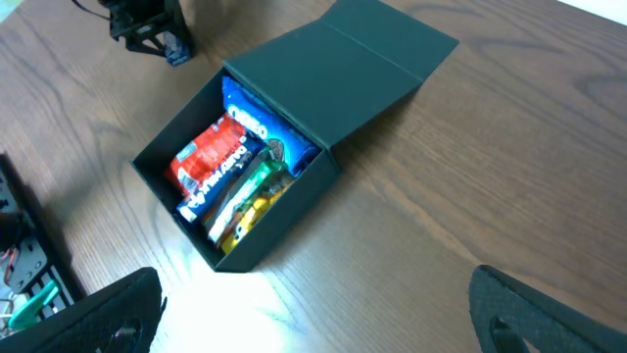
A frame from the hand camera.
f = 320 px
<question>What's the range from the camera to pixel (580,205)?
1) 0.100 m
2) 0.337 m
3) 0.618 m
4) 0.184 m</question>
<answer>2) 0.337 m</answer>
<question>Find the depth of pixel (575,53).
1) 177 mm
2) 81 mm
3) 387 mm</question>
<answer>3) 387 mm</answer>
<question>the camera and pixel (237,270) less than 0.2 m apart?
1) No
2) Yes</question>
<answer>1) No</answer>
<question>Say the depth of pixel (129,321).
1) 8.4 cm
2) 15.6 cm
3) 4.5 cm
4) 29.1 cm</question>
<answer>1) 8.4 cm</answer>
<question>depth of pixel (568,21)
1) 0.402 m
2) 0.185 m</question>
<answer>1) 0.402 m</answer>
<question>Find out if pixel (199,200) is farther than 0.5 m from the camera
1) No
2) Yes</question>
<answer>1) No</answer>
